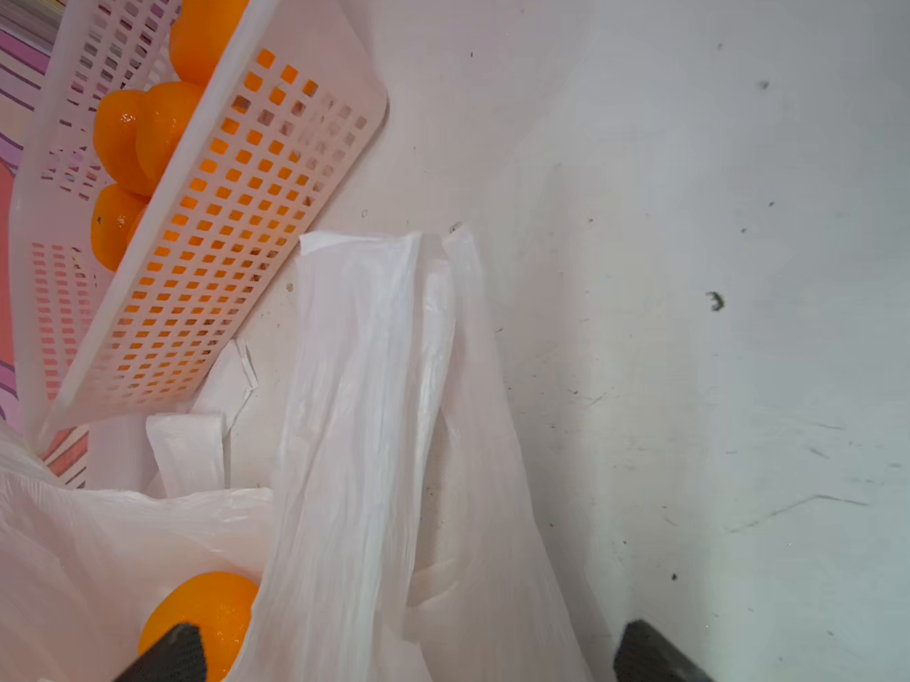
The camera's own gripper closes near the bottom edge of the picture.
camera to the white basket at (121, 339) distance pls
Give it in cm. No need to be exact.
26
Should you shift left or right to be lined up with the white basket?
left
